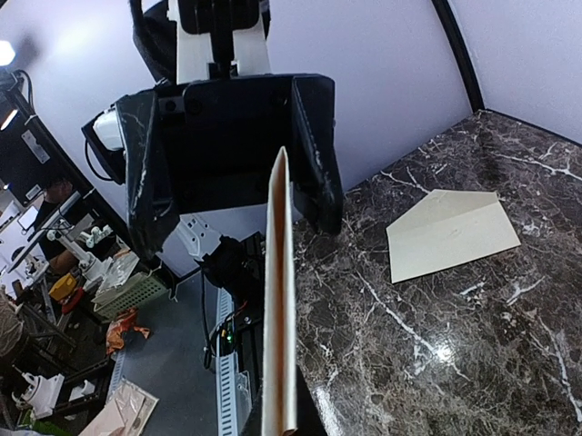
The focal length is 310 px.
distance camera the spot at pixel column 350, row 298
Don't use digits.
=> Twenty inches
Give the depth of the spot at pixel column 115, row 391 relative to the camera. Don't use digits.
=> Twenty-three inches
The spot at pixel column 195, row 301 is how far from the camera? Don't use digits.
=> Twenty-nine inches
